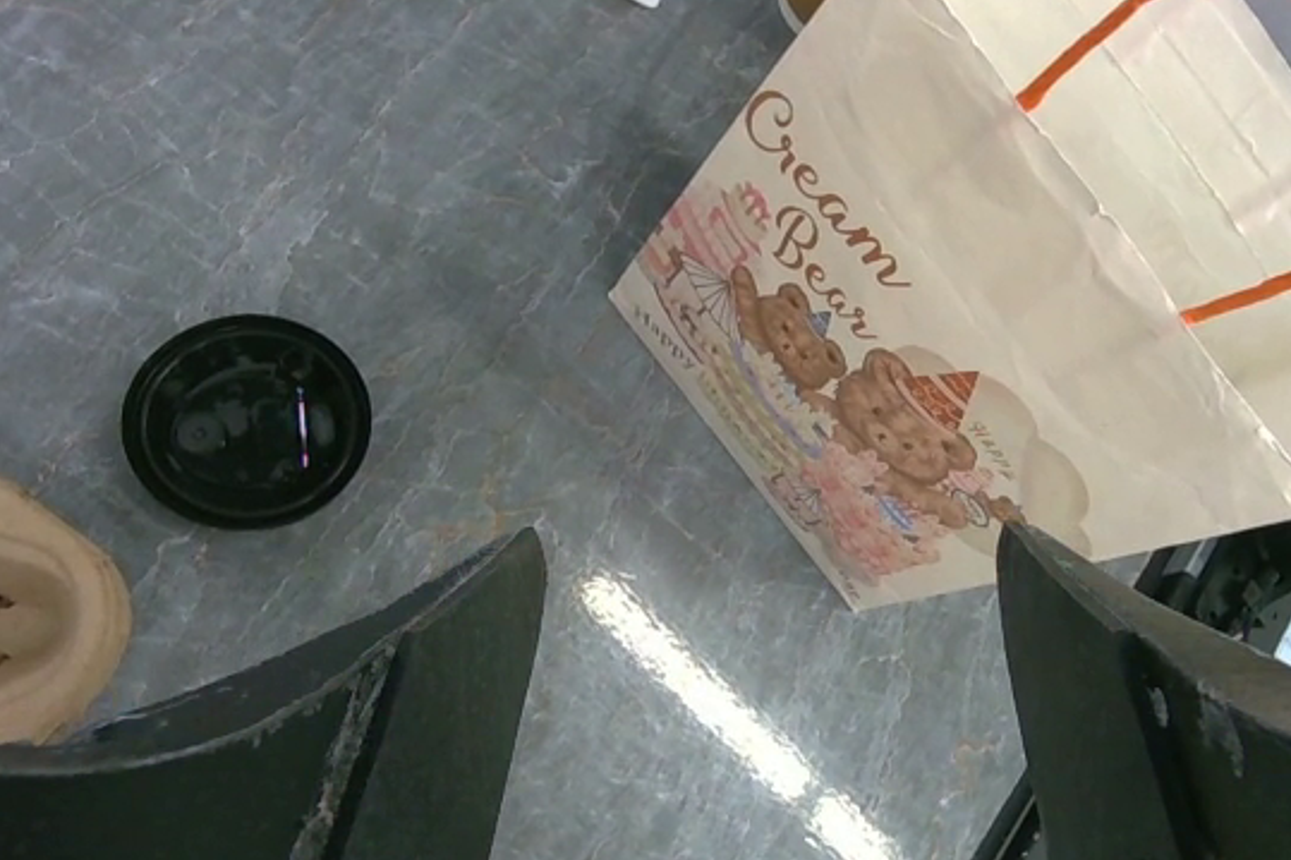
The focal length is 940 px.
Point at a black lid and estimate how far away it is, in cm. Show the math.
Location: (245, 418)
Opposite edges: (246, 315), (246, 528)
Apparent size = 528 - 315 = 213 px
Actual size ≈ 8.9 cm
Depth = focal length * actual size / apparent size = 940 * 8.9 / 213 = 39.3 cm
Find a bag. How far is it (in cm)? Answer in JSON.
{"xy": [1086, 310], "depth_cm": 27.4}
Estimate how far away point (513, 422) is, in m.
0.45
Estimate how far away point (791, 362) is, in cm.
39.0
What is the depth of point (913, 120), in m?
0.28
